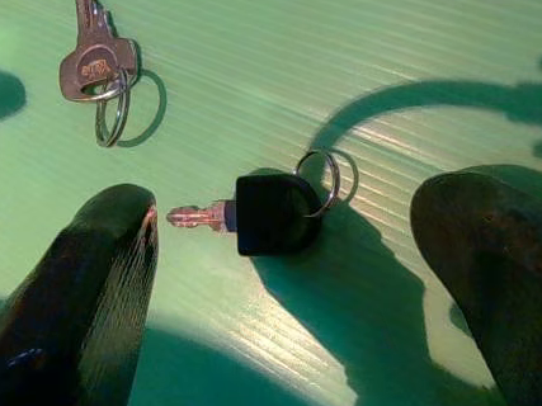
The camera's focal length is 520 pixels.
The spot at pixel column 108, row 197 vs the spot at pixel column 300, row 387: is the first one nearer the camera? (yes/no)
yes
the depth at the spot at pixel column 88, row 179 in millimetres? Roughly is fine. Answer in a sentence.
The depth is 152 mm.
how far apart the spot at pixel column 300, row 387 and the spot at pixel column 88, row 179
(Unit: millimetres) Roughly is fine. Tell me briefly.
Straight line: 84 mm.
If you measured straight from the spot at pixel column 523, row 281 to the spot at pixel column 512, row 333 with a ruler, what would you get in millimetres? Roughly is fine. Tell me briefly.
10 mm
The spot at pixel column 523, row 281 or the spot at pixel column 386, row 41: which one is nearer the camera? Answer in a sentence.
The spot at pixel column 523, row 281 is nearer.
